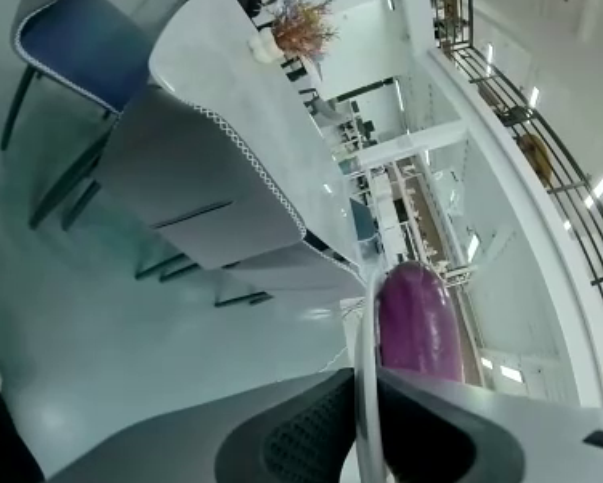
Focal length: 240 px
Camera-wise, the surface at column 576, row 352 or the surface at column 395, row 164, which is closer?
1. the surface at column 576, row 352 2. the surface at column 395, row 164
1. the surface at column 576, row 352
Can you estimate how far the surface at column 377, row 111 is from the surface at column 539, row 257?
1. 353 centimeters 2. 666 centimeters 3. 1256 centimeters 4. 2368 centimeters
2. 666 centimeters
How far would I have to move to get from the surface at column 536, row 267 to the surface at column 247, row 358 in a straight line?
1. 564 centimeters 2. 317 centimeters
2. 317 centimeters
In this photo, does the surface at column 530, row 310 lie less than 700 centimeters from the point the shot was taken from?
1. Yes 2. No
1. Yes
